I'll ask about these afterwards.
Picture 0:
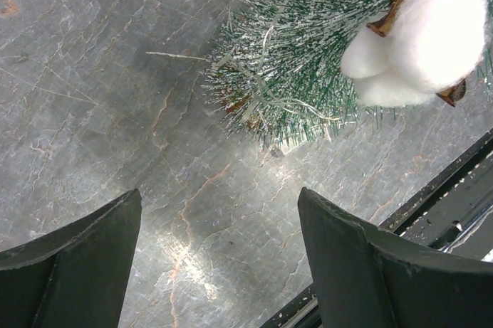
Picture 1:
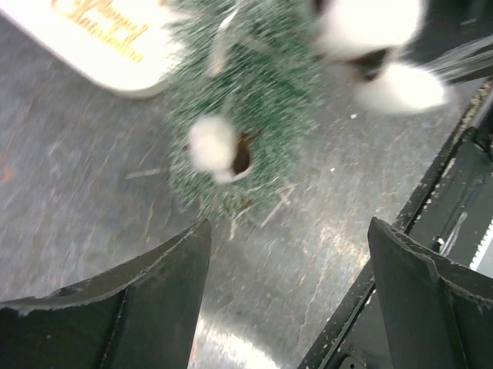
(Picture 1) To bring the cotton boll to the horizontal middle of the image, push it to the left.
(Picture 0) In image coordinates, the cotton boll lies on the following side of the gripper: right.
